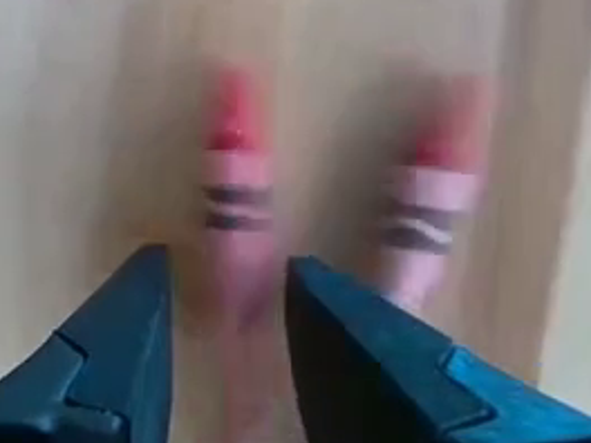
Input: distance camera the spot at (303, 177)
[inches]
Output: 4.6 in, roughly.
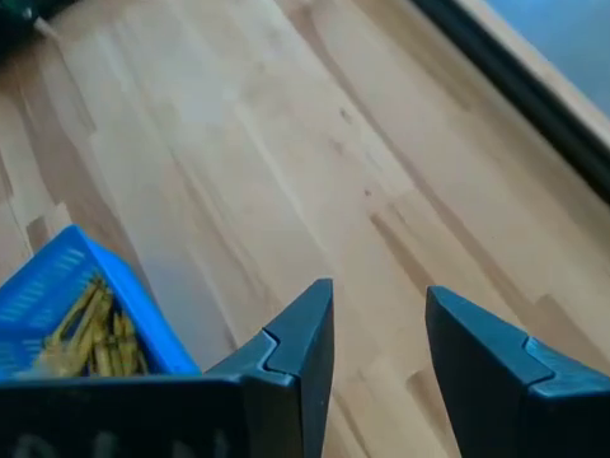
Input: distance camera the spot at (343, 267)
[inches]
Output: 12.1 in, roughly.
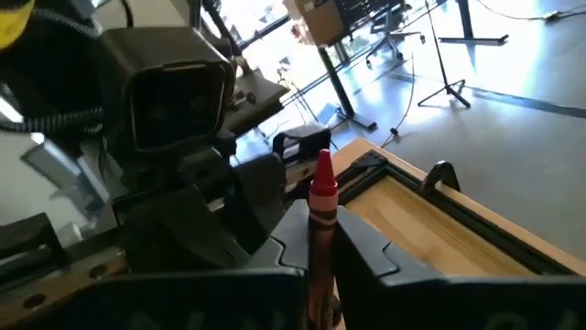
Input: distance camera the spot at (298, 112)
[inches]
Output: 123.1 in, roughly.
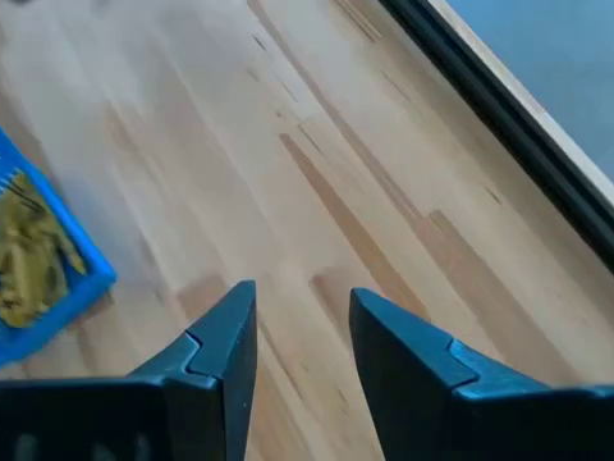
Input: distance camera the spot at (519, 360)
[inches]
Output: 11.6 in, roughly.
